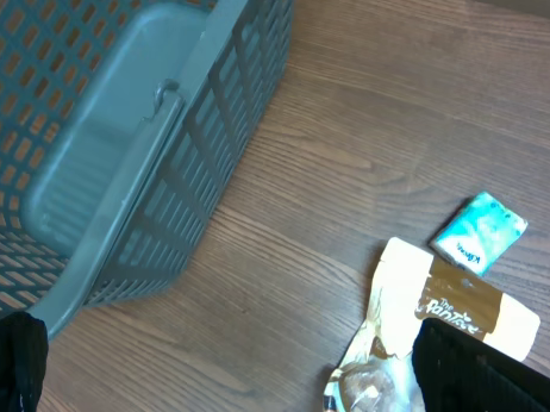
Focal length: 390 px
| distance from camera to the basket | 47 centimeters |
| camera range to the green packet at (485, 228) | 38 centimeters |
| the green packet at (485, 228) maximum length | 8 centimeters |
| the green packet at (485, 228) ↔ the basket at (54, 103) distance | 49 centimeters |
